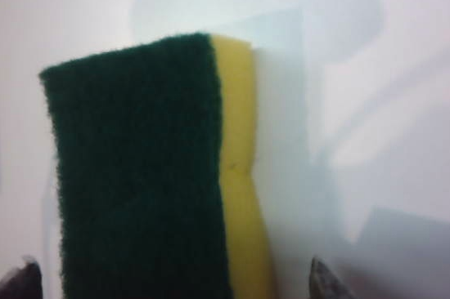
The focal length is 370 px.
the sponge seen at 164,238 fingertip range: 0.02 m
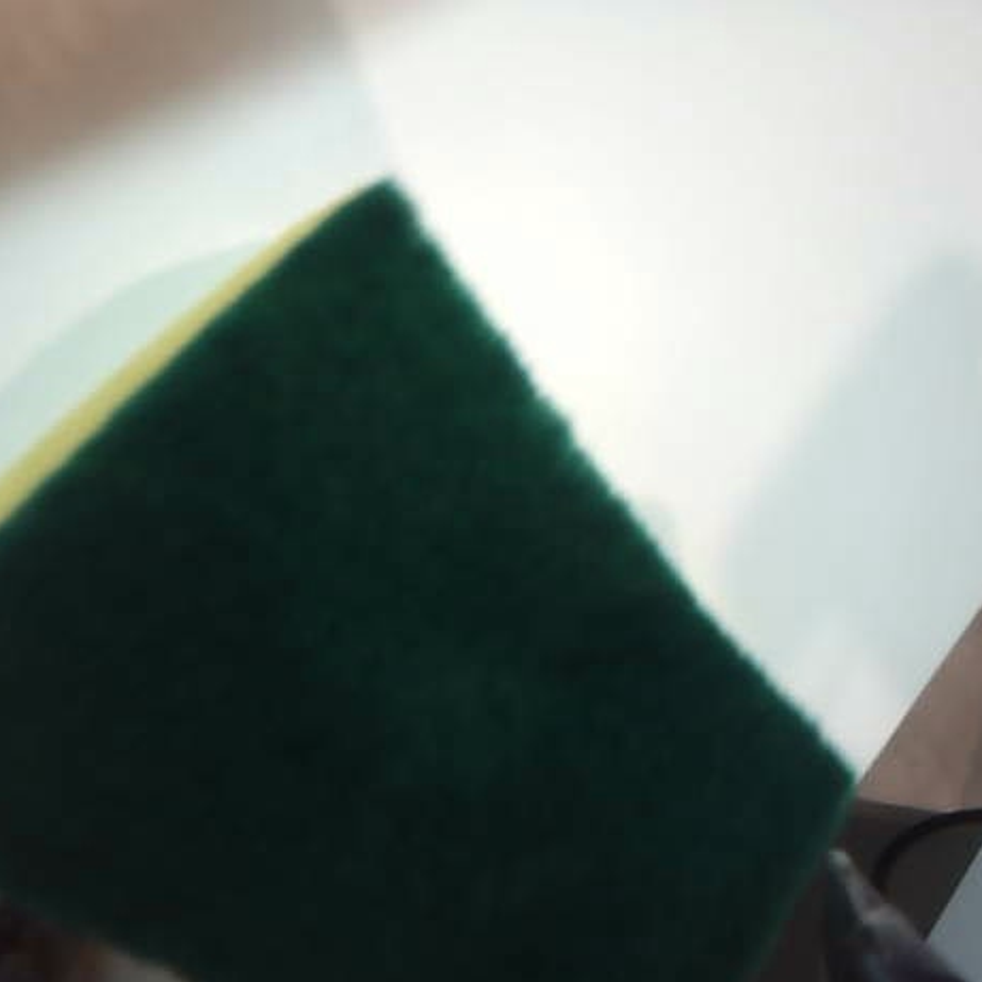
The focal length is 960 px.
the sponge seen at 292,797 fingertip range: 0.02 m
